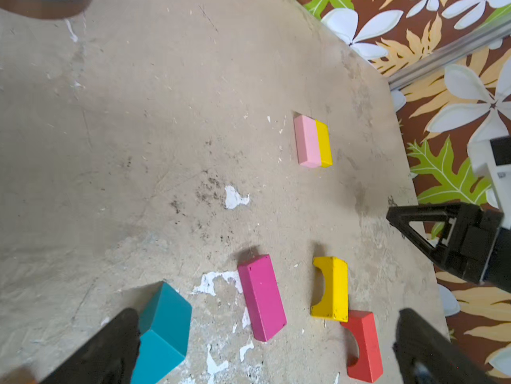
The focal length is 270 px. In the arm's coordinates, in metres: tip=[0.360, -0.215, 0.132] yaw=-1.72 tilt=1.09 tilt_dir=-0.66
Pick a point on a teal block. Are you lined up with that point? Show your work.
Teal block: pixel (161, 339)
Going straight down, the gripper lands at: (153, 319)
Offset right in the picture ~ 0.006 m
Offset up in the picture ~ -0.010 m
Picture right, in the arm's axes = (cos(yaw), sin(yaw)) = (cos(-1.72), sin(-1.72)) = (-0.149, -0.989)
Picture up, in the arm's axes = (-sin(yaw), cos(yaw)) = (0.989, -0.149)
Move = offset right * picture right + offset up * picture up = 0.006 * (-0.149, -0.989) + (-0.010) * (0.989, -0.149) = (-0.011, -0.004) m
New position = tip + move = (0.360, -0.215) + (-0.011, -0.004) = (0.349, -0.219) m
Length of the move = sqrt((-0.011)**2 + (-0.004)**2) = 0.012 m
Lined up (within 0.02 m)? 0.012 < 0.02, so yes
